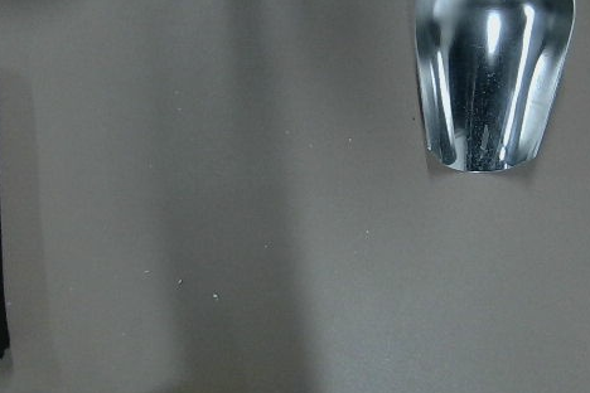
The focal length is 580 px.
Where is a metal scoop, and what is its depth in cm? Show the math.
Pixel: (494, 6)
Opposite edges: (416, 13), (574, 13)
Size in pixels = 574 - 416 = 158 px
Actual size ≈ 9.4 cm
Distance = focal length · actual size / size in pixels = 580 · 9.4 / 158 = 34.5 cm
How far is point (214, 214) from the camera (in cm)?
40.0
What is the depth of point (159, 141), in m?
0.40
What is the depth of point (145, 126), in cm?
40.4
